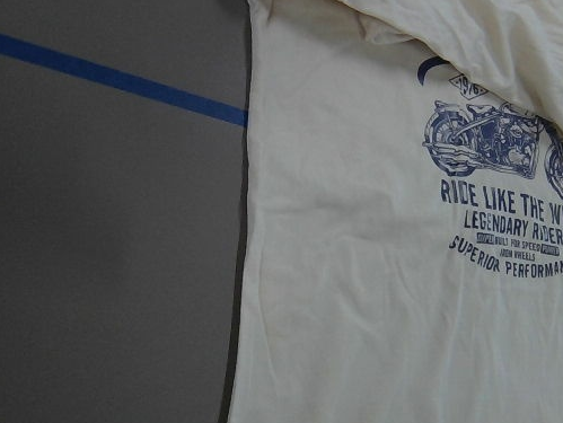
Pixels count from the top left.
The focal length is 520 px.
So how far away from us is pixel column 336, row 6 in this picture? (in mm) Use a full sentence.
Seen from the camera, pixel column 336, row 6 lies at a depth of 353 mm.
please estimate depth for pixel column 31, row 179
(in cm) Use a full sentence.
The distance between the lens and pixel column 31, row 179 is 25.1 cm.
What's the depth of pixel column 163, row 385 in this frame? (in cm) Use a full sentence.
In camera coordinates, pixel column 163, row 385 has a depth of 26.1 cm.
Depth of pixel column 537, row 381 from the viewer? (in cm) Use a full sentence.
From where the picture was taken, pixel column 537, row 381 is about 36.7 cm away.
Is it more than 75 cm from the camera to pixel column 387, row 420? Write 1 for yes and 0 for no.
0
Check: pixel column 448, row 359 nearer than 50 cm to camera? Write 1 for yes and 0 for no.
1
